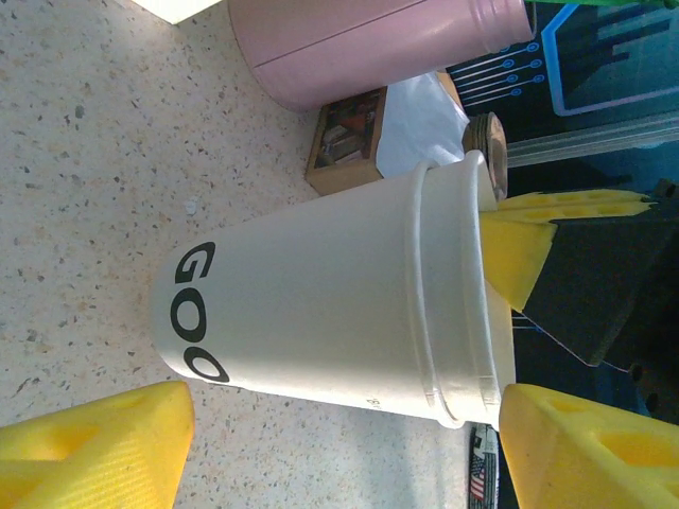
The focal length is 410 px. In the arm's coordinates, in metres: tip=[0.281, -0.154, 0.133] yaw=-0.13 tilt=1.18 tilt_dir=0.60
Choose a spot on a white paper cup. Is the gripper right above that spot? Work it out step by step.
White paper cup: pixel (350, 297)
Going straight down, the gripper lands at: (60, 375)
Gap right in the image ~ 0.014 m
Gap up in the image ~ 0.026 m
Image right, in the arm's axes = (cos(yaw), sin(yaw)) = (cos(-0.13), sin(-0.13)) = (0.992, -0.130)
Image up, in the arm's axes = (-sin(yaw), cos(yaw)) = (0.130, 0.992)
Move = gap right * image right + gap up * image up = 0.014 * (0.992, -0.130) + 0.026 * (0.130, 0.992) = (0.017, 0.024) m
New position = tip + move = (0.281, -0.154) + (0.017, 0.024) = (0.298, -0.130) m
Distance to move = sqrt(0.017**2 + 0.024**2) = 0.029 m
Lined up (within 0.02 m)? 0.029 >= 0.02, so no
